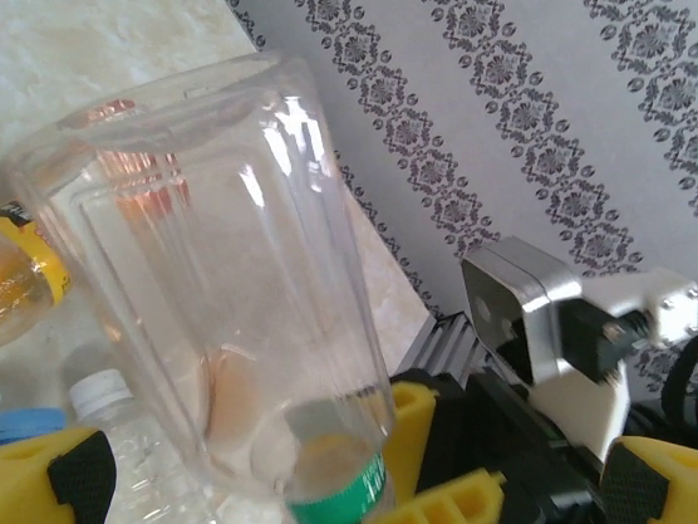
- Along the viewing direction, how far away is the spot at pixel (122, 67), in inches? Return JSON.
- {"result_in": 17}
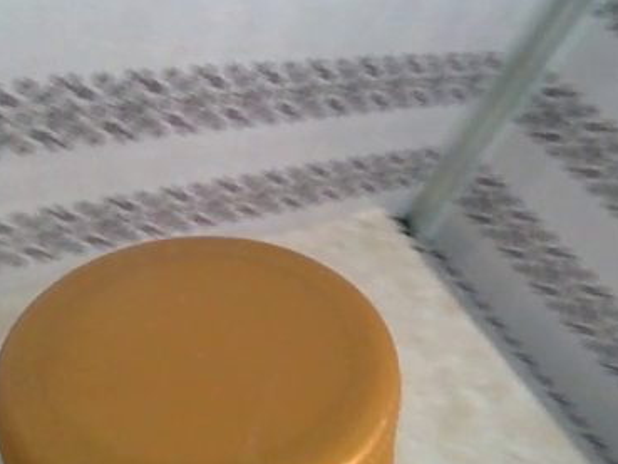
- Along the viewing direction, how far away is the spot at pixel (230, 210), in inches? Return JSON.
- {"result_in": 28}
